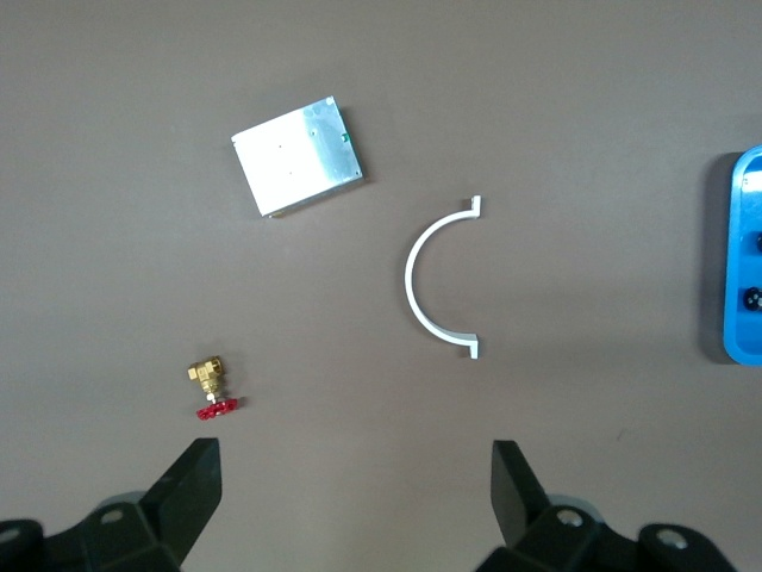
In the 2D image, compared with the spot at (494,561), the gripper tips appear higher.
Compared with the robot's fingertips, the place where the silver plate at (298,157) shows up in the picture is higher.
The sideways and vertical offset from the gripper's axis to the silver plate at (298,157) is 9.2 centimetres to the left and 18.5 centimetres up.
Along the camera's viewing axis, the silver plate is 54.1 centimetres out.
